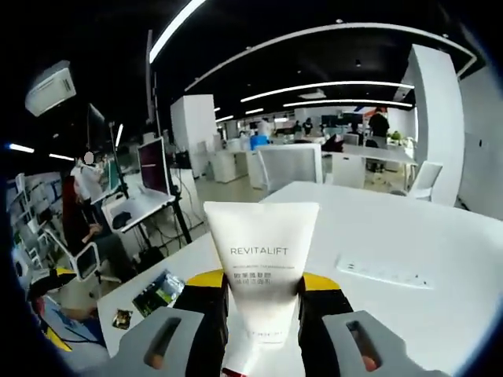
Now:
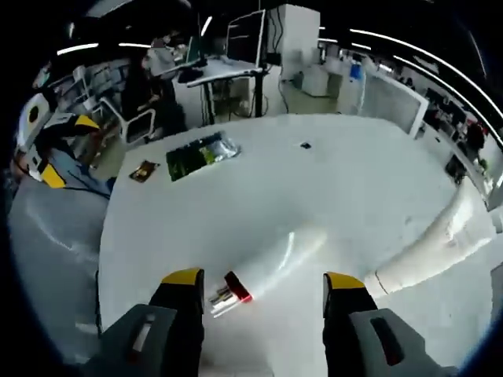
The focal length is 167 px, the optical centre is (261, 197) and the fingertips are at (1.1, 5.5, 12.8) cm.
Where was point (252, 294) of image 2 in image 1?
[243, 373]
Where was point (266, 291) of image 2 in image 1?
[252, 370]
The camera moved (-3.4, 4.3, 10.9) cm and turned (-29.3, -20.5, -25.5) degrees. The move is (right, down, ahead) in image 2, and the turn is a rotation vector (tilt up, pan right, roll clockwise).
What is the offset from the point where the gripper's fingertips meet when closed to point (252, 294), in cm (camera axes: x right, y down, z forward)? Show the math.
Match in image 1: (243, 373)
Lens distortion: too large to triangulate
Estimated depth ≈ 14.4 cm
Right of the camera ≈ -0.9 cm
Down from the camera ≈ 9.7 cm
Offset = (right, down, depth) − fingertips = (-0.9, 9.7, 14.4) − (1.1, 5.5, 12.8) = (-2.0, 4.2, 1.6) cm
Is that point where the fingertips would close? no
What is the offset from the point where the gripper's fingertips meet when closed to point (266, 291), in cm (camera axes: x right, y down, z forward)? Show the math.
Match in image 1: (252, 370)
Lens distortion: too large to triangulate
Estimated depth ≈ 17.5 cm
Right of the camera ≈ 0.6 cm
Down from the camera ≈ 11.2 cm
Offset = (right, down, depth) − fingertips = (0.6, 11.2, 17.5) − (1.1, 5.5, 12.8) = (-0.5, 5.7, 4.7) cm
Is that point where the fingertips would close? no
